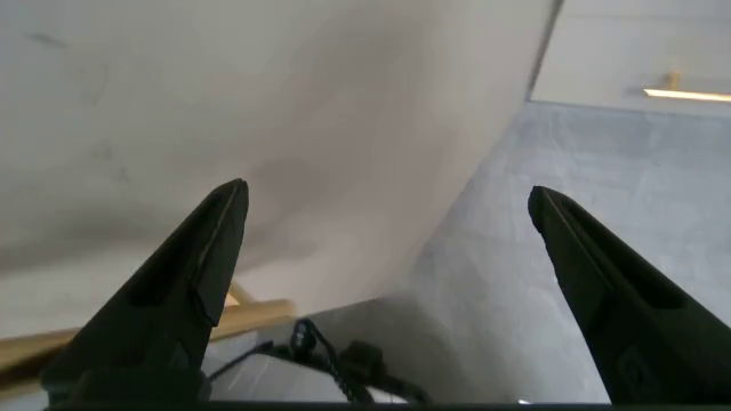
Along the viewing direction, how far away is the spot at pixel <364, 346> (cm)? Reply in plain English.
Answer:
From where the picture was taken, the spot at pixel <364, 346> is about 71.5 cm away.
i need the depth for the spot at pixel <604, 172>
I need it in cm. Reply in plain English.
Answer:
The z-distance from the camera to the spot at pixel <604, 172> is 64.0 cm.
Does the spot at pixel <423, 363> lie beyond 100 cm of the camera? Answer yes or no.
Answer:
No.
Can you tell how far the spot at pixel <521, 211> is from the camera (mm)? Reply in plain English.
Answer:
From the lens, the spot at pixel <521, 211> is about 673 mm away.
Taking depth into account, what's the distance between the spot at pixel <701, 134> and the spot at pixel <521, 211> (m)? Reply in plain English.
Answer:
The straight-line distance between the spot at pixel <701, 134> and the spot at pixel <521, 211> is 0.310 m.
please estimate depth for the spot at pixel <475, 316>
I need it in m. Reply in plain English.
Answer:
The range from the camera to the spot at pixel <475, 316> is 0.664 m.
